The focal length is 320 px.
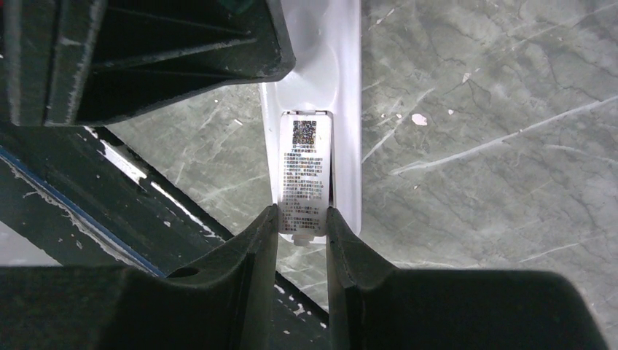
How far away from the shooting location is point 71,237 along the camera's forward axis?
0.226m

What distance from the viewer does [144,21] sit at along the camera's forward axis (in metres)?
0.072

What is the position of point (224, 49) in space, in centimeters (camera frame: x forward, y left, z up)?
(9.6, 2.8, 3.8)

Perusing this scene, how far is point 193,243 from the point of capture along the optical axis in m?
0.217

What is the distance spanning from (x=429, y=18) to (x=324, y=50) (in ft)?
0.171

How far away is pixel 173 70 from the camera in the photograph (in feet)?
0.313

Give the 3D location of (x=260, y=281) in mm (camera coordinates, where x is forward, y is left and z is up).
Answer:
(93, 16, -32)

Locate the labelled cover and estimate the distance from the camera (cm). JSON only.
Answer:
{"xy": [304, 168], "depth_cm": 14.2}

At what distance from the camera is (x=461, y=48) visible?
0.146 metres

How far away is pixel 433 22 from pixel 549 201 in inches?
4.43

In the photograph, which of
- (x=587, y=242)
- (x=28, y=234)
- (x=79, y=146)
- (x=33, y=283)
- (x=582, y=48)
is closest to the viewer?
(x=33, y=283)

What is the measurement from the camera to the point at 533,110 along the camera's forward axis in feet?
0.497

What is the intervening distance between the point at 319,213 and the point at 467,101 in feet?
0.298

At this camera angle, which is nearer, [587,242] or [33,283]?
[33,283]

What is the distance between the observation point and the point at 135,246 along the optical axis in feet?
0.740

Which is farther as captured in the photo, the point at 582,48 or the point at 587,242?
the point at 587,242

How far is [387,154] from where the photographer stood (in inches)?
6.76

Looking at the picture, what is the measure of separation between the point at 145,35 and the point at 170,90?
0.024 metres
